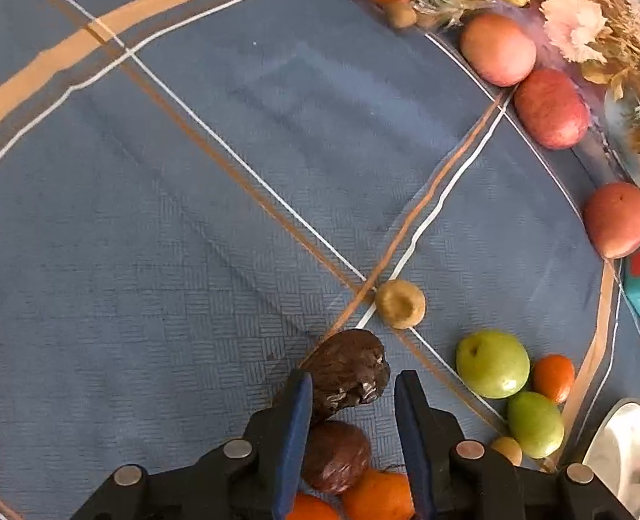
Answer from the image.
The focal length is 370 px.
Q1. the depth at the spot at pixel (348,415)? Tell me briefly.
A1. 16.8cm, roughly.

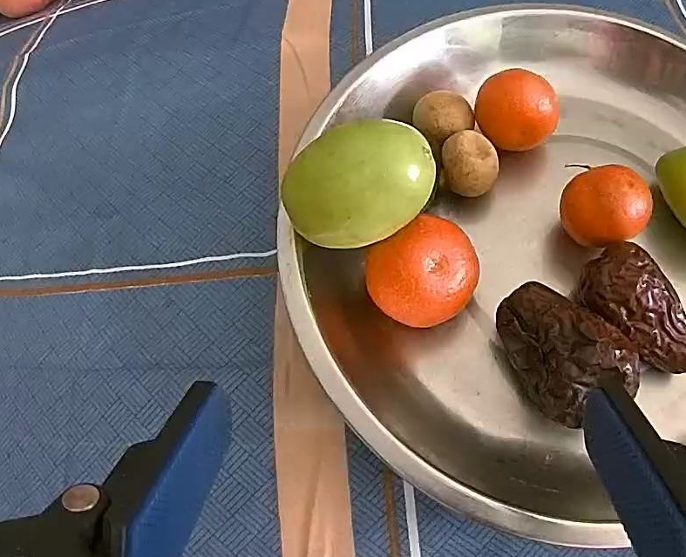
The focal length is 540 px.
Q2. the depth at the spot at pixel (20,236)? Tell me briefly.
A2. 24.1cm, roughly.

